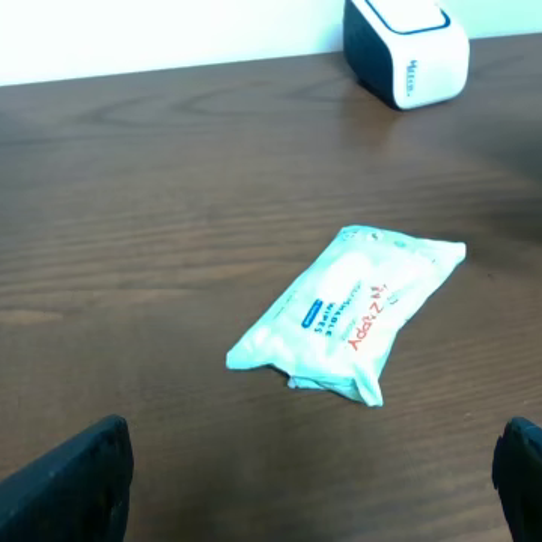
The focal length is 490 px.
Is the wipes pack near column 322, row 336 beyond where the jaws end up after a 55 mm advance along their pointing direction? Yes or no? yes
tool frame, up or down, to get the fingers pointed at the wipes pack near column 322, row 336 down
